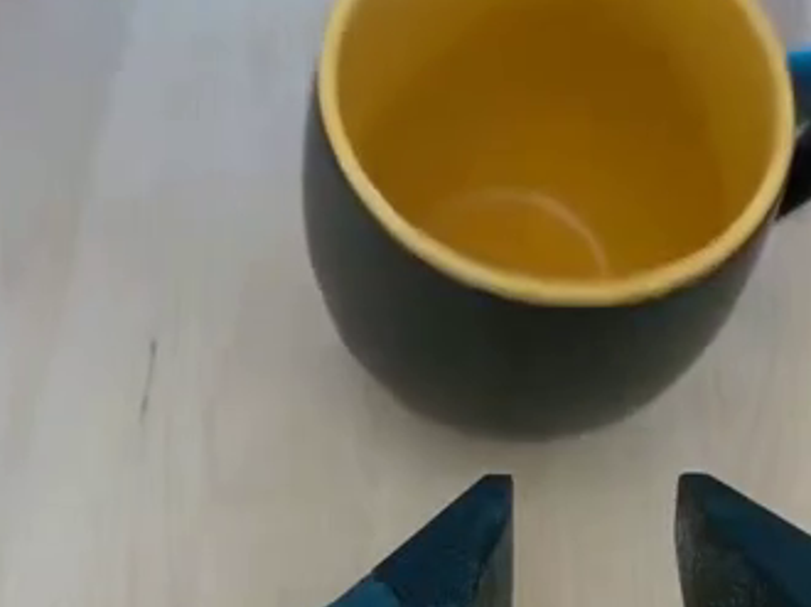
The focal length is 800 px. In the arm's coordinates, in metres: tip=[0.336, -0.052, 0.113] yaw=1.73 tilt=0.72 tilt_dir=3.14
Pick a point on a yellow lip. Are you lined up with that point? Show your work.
Yellow lip: at (573, 293)
Where the gripper would land if lowered vertically: (498, 583)
Offset right in the picture ~ 0.001 m
Offset up in the picture ~ 0.036 m
Picture right, in the arm's axes = (cos(yaw), sin(yaw)) = (cos(1.73), sin(1.73)) = (-0.159, 0.987)
Picture up, in the arm's axes = (-sin(yaw), cos(yaw)) = (-0.987, -0.159)
Move = offset right * picture right + offset up * picture up = 0.001 * (-0.159, 0.987) + 0.036 * (-0.987, -0.159) = (-0.036, -0.005) m
Target = tip + move = (0.336, -0.052) + (-0.036, -0.005) = (0.300, -0.057) m
Distance to move = sqrt((-0.036)**2 + (-0.005)**2) = 0.036 m
Lined up (within 0.02 m)? 0.036 >= 0.02, so no
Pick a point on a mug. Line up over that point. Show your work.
Mug: at (573, 133)
Where the gripper would land if lowered vertically: (498, 583)
Offset right in the picture ~ 0.011 m
Offset up in the picture ~ 0.102 m
Picture right, in the arm's axes = (cos(yaw), sin(yaw)) = (cos(1.73), sin(1.73)) = (-0.159, 0.987)
Picture up, in the arm's axes = (-sin(yaw), cos(yaw)) = (-0.987, -0.159)
Move = offset right * picture right + offset up * picture up = 0.011 * (-0.159, 0.987) + 0.102 * (-0.987, -0.159) = (-0.102, -0.005) m
Target = tip + move = (0.336, -0.052) + (-0.102, -0.005) = (0.234, -0.057) m
Distance to move = sqrt((-0.102)**2 + (-0.005)**2) = 0.102 m
Lined up to begin with (within 0.02 m)? 0.102 >= 0.02, so no
